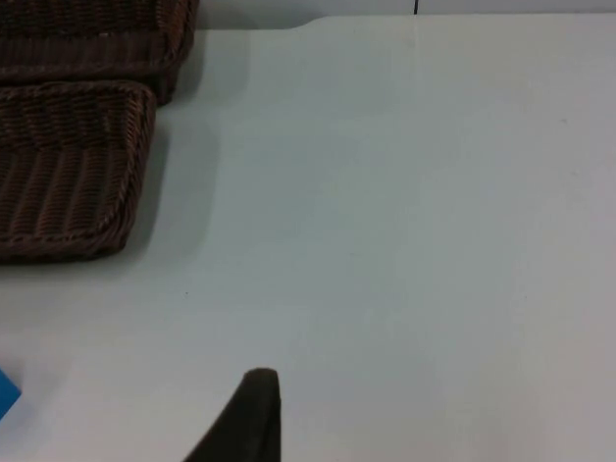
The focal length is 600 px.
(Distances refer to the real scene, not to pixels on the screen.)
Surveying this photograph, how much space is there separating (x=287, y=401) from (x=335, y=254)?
133 millimetres

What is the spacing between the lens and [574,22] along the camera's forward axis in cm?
69.4

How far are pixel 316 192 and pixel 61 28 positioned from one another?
1.274ft

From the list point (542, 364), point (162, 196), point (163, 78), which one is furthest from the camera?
point (163, 78)

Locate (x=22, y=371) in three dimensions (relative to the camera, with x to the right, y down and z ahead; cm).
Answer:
(-20.7, 10.2, 43.4)

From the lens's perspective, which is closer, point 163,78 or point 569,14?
point 163,78

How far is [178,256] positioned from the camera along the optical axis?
497 millimetres

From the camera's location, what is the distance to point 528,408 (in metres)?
0.397

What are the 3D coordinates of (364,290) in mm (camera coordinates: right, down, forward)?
(44, 47, 464)

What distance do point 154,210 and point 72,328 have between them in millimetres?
128

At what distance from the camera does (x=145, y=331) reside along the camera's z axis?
0.451 m

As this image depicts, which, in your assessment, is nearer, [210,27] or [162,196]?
[162,196]

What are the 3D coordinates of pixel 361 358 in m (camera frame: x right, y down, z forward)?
(0.038, 0.092, 0.427)

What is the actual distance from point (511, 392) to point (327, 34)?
465 mm

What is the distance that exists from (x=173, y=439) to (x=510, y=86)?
0.471 meters

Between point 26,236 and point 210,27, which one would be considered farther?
point 210,27

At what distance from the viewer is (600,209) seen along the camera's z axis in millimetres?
508

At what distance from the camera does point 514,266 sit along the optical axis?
473mm

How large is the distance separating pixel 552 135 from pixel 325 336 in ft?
0.997

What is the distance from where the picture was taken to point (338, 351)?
43.1 cm

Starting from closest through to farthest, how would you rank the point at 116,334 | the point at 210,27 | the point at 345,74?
1. the point at 116,334
2. the point at 345,74
3. the point at 210,27

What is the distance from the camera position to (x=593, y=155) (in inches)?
21.68

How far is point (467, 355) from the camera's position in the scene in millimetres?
424
